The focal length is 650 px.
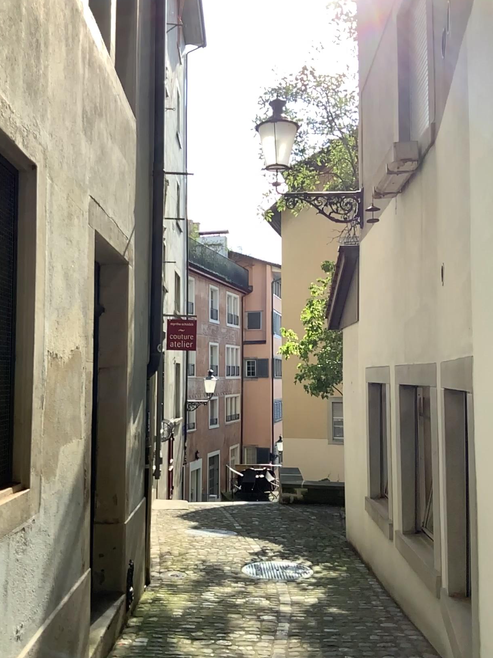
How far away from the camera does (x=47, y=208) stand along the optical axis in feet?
9.16

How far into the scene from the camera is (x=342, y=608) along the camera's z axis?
192 inches

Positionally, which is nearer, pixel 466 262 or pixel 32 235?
pixel 32 235

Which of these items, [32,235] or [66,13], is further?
[66,13]

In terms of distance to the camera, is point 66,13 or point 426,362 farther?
point 426,362

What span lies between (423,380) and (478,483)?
195cm

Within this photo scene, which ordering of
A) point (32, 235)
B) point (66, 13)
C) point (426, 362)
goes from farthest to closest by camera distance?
point (426, 362) > point (66, 13) > point (32, 235)

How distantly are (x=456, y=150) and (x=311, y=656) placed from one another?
3.03 m

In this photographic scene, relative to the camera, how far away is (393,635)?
14.1 feet

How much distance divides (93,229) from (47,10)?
4.06 ft

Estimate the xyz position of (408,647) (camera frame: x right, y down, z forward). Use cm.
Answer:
(102, 201, 409)

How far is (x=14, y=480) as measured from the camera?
2.48m

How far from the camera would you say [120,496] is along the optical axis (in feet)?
15.2

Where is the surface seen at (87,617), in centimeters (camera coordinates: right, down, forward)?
(-88, 159, 353)

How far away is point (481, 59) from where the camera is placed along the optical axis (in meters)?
2.30

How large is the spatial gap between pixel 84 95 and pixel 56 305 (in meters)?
1.34

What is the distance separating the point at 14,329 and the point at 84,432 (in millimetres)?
986

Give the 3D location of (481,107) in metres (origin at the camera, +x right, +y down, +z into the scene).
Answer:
(0.84, -0.79, 2.34)

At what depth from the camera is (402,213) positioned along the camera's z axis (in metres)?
5.00

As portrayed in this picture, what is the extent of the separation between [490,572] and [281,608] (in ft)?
9.98

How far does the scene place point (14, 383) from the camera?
8.23 feet

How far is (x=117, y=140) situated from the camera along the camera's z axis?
4.40 m

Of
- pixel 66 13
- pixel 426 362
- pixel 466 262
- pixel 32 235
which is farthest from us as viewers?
pixel 426 362
